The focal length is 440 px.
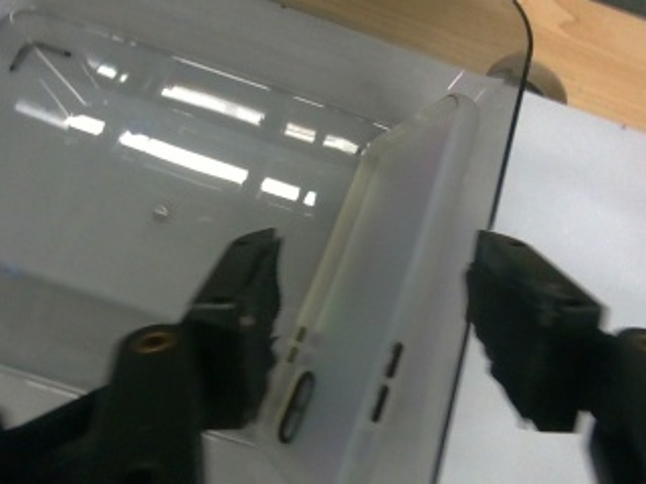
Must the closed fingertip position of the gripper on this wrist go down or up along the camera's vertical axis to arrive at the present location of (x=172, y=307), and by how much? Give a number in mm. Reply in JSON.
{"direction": "down", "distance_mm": 23}

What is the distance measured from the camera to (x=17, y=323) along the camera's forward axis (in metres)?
0.191

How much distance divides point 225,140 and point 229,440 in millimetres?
139

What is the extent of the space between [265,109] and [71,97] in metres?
0.094

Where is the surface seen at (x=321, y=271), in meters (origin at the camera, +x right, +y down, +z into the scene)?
(0.000, 0.014, 0.209)

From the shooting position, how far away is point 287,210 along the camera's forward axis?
21.3cm

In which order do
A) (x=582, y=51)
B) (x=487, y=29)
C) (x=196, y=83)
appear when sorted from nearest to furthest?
1. (x=196, y=83)
2. (x=487, y=29)
3. (x=582, y=51)

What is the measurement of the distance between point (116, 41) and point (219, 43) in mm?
51

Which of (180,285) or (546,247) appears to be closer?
(180,285)

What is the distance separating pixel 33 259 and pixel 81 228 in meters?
0.024

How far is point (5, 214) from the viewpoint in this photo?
20.0cm

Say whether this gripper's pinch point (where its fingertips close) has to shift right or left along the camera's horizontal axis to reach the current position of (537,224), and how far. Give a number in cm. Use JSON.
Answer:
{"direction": "right", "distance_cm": 10.1}

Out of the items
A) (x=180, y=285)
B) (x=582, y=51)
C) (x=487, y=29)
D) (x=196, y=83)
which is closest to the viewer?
(x=180, y=285)

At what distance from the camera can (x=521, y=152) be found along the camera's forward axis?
233 millimetres

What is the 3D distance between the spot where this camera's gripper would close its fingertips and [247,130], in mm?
133

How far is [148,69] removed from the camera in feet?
0.724

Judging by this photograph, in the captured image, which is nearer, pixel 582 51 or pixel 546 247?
pixel 546 247

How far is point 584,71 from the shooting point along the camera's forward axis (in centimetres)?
27.1

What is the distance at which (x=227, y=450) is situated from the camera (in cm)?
18.9

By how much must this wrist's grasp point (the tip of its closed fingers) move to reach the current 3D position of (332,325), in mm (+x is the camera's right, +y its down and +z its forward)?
(-7, 30, 77)

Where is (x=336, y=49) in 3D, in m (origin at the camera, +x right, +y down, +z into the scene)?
(0.007, -0.103, 0.233)

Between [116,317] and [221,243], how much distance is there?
56 millimetres

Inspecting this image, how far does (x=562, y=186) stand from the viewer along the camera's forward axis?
231mm

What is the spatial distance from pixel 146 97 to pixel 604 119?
0.247 meters

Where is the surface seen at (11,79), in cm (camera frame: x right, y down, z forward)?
(-15.1, -7.9, 21.3)

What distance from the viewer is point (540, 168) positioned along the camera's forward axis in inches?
9.11
